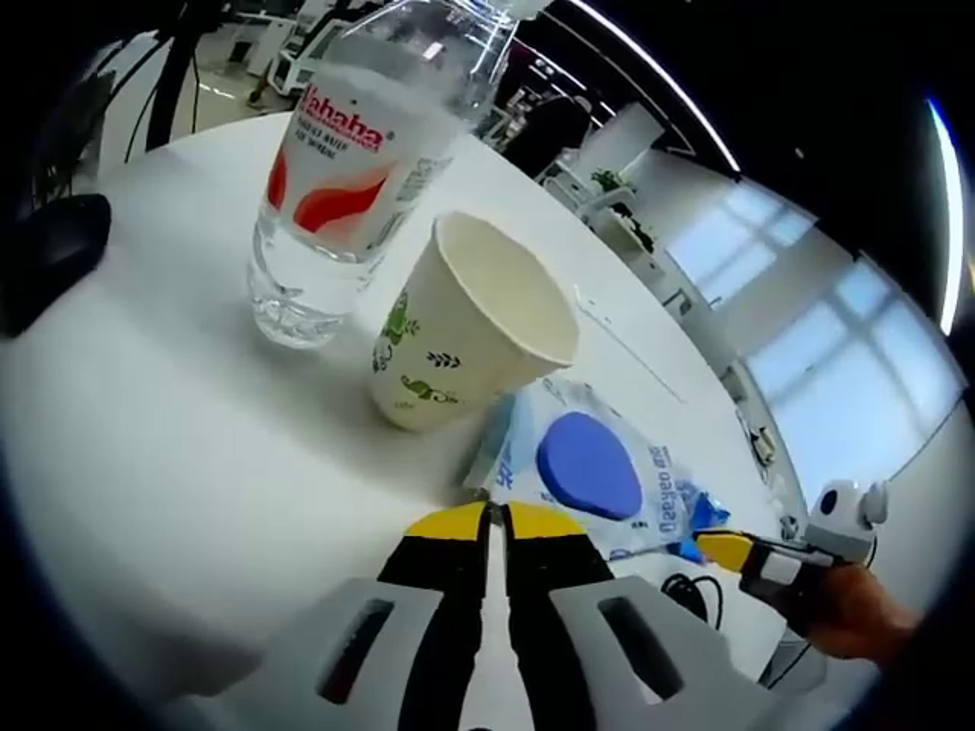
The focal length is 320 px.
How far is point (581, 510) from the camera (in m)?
0.18
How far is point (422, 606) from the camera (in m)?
0.06
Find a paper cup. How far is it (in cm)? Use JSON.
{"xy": [482, 323], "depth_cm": 9.1}
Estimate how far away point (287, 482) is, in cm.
9.4
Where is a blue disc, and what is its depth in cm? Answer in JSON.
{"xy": [584, 463], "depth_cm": 19.4}
